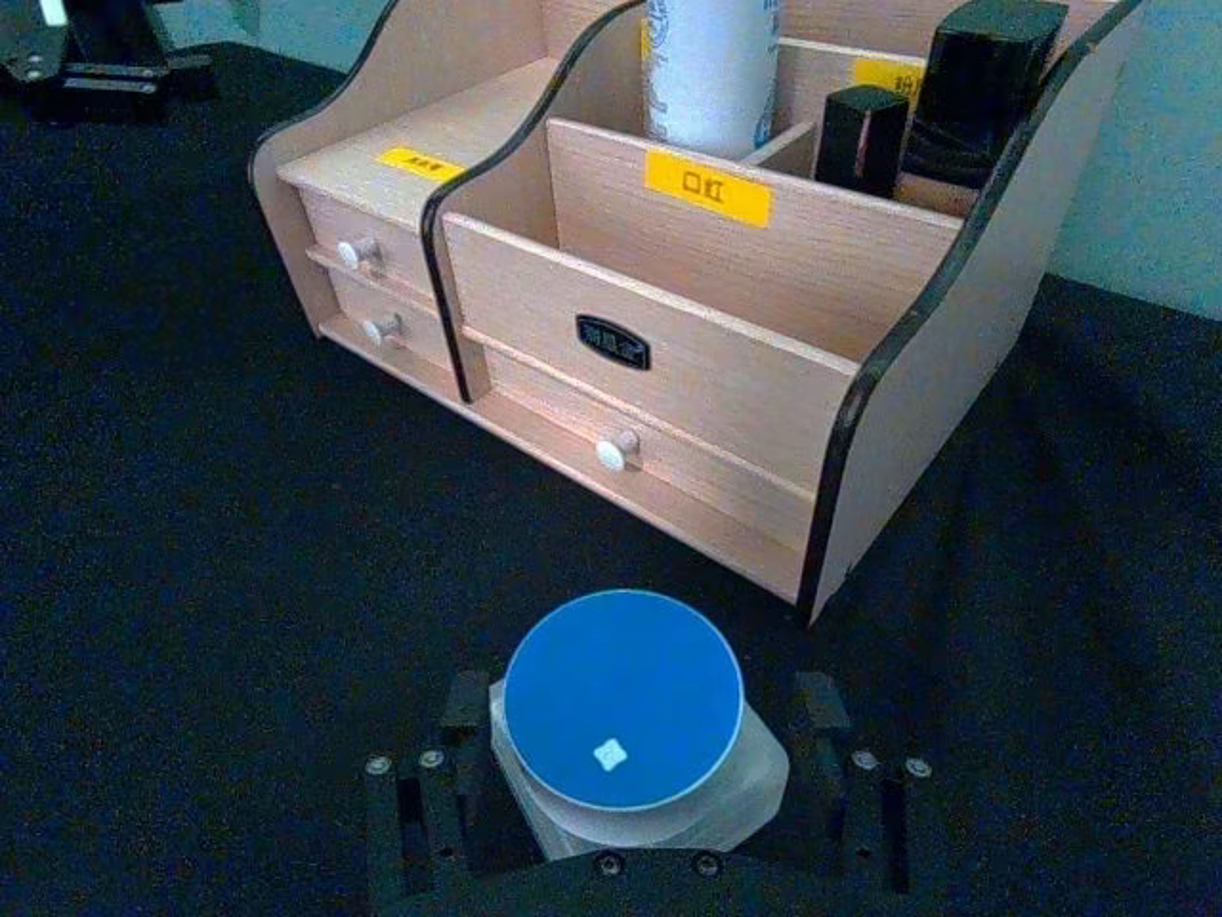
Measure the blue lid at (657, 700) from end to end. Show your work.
Actual size ≈ 5.1 cm
Edges: (505, 700), (741, 700)
Size in the image = 741 − 505 = 236 px
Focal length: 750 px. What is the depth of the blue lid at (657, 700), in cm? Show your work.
Depth = focal length × actual size / size in the image = 750 × 5.1 / 236 = 16.2 cm
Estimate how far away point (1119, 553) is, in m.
0.248
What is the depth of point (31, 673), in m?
0.245
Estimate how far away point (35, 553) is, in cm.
28.3
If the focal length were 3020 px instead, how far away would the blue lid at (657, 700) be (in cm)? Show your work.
Depth = focal length × actual size / size in the image = 3020 × 5.1 / 236 = 65.3 cm
